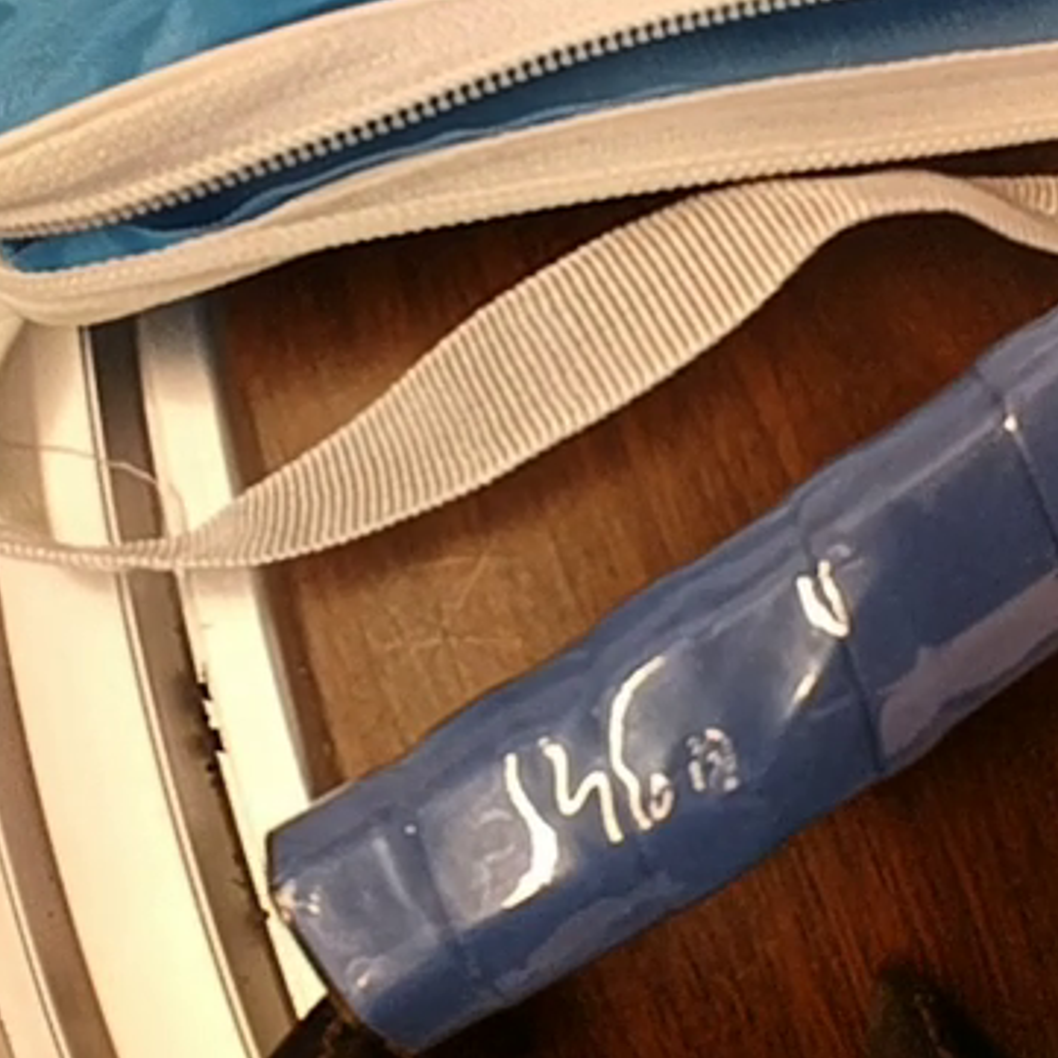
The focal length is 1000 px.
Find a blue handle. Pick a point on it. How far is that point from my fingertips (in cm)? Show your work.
Where the fingertips would meet: at (631, 1033), depth ≈ 9.2 cm
Blue handle: at (798, 666), depth ≈ 7.9 cm
Forward = object depth - fingertip depth = 7.9 - 9.2 = -1.3 cm
Right of the fingertips ≈ 1.3 cm
Down from the fingertips ≈ -4.1 cm
Total distance = √(forward² + right² + down²) = √((-1.3)² + 1.3² + (-4.1)²) = 4.5 cm
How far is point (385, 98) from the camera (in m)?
0.089
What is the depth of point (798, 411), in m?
0.106
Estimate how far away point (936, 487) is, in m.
0.080
